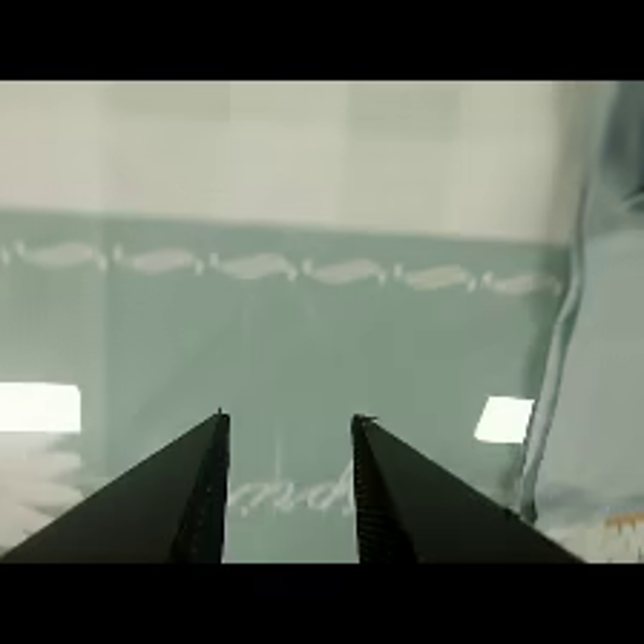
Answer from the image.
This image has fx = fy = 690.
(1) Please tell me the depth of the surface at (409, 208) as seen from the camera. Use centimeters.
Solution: 26.6 centimeters
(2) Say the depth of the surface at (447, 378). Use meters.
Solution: 0.302 meters
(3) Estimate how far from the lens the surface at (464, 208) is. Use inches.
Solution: 10.5 inches
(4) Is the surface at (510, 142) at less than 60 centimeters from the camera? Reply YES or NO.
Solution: YES
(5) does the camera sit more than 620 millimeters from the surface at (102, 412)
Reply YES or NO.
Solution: NO
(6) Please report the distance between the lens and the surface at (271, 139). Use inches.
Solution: 9.9 inches
